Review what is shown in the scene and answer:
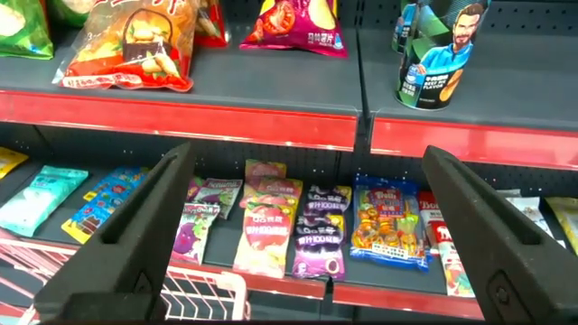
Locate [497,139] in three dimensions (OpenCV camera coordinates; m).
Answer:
(0.226, -0.030, 0.313)

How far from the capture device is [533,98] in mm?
351

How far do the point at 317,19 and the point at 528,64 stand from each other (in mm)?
317

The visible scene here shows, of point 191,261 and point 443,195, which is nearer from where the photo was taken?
point 443,195

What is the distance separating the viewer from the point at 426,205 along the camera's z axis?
0.72m

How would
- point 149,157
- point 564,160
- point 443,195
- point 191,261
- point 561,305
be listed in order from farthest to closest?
point 149,157 > point 191,261 > point 564,160 > point 443,195 > point 561,305

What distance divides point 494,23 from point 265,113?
46.7 cm

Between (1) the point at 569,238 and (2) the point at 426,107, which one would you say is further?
(1) the point at 569,238

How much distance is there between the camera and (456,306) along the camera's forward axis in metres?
0.59

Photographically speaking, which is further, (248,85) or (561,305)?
(248,85)

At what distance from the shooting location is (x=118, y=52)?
1.186 feet

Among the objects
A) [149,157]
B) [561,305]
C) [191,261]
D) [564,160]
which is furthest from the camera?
[149,157]

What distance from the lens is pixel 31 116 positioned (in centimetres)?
38.9

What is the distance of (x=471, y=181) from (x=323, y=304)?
25.06 inches

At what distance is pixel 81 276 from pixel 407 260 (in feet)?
2.11

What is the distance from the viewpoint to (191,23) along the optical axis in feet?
1.31

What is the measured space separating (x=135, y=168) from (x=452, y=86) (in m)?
0.79

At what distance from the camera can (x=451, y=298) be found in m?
0.58

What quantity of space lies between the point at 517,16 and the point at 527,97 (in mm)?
253

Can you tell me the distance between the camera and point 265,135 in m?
0.35

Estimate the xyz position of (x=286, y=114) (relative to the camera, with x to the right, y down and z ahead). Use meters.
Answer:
(0.000, -0.061, 0.336)

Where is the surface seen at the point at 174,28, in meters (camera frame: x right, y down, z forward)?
(-0.141, -0.176, 0.370)

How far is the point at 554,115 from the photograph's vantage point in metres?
0.33
